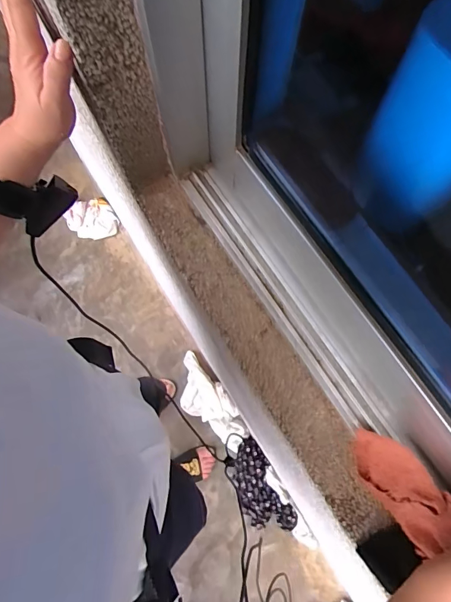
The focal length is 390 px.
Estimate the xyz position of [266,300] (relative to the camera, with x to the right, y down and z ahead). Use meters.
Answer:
(0.049, 0.000, 0.467)

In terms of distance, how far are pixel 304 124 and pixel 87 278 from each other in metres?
0.903

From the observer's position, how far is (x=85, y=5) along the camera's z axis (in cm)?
28.1

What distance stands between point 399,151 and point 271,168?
1.082 ft

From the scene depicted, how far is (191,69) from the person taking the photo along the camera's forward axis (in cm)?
65.6

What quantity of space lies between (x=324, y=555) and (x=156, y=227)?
1.172 meters

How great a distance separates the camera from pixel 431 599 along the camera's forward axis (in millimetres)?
292

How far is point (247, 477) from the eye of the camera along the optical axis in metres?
1.208

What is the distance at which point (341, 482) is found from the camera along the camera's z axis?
42.0 centimetres

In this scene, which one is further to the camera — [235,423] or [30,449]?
[235,423]

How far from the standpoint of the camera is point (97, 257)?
1.435 metres

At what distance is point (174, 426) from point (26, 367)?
111.0 centimetres

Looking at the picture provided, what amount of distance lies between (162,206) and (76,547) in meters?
0.374

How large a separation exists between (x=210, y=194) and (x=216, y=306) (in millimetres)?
146

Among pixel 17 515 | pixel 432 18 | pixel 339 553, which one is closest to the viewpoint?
pixel 17 515

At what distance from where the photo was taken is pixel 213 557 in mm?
1230

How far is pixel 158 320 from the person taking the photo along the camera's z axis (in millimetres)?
1371

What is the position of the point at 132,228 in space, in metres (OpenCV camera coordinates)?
(-0.396, -0.308, 1.674)

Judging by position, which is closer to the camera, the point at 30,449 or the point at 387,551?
the point at 30,449

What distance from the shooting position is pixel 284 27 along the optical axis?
403 mm

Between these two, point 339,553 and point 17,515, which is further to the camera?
point 339,553

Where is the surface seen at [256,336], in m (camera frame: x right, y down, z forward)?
(0.037, 0.042, 0.461)

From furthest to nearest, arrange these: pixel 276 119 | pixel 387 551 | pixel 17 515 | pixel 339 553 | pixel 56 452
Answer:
pixel 339 553 → pixel 276 119 → pixel 387 551 → pixel 56 452 → pixel 17 515
